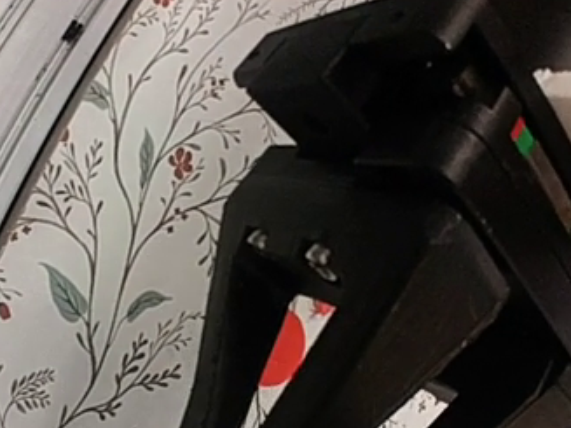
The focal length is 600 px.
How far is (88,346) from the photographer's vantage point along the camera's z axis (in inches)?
10.89

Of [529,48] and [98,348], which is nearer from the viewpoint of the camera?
[529,48]

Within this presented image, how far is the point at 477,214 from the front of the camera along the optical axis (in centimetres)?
8.1

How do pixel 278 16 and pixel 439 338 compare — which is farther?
pixel 278 16

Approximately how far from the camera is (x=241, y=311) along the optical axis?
11.7cm

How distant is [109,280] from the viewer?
0.285m

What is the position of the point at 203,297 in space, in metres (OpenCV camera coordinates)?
(-0.046, 0.046, 0.326)

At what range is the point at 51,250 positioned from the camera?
263 millimetres

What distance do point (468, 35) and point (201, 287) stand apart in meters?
0.262

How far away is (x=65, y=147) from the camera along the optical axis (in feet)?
0.877

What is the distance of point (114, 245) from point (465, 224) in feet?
0.765

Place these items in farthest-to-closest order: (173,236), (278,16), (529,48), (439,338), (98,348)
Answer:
(278,16) → (173,236) → (98,348) → (529,48) → (439,338)

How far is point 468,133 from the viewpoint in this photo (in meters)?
0.081

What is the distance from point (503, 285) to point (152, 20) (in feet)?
0.855

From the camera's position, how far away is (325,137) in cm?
10.6

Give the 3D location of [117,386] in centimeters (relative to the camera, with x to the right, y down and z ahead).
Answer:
(-8.6, 8.8, 28.8)

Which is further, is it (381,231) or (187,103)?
(187,103)

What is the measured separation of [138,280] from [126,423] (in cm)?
7.6

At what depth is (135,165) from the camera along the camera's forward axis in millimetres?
295

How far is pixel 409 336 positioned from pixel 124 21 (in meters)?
0.255

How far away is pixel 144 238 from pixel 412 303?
0.235m

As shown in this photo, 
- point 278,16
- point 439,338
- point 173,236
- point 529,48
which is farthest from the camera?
point 278,16

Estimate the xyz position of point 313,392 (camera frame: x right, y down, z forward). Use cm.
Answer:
(0.4, 2.7, 8.6)
